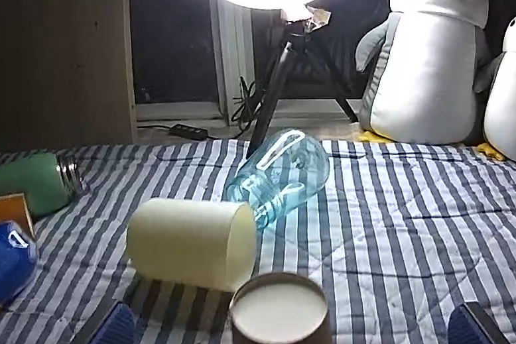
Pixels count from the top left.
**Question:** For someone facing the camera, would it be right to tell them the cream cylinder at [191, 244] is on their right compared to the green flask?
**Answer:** No.

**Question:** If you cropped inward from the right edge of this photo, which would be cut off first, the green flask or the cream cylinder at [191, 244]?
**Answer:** The cream cylinder.

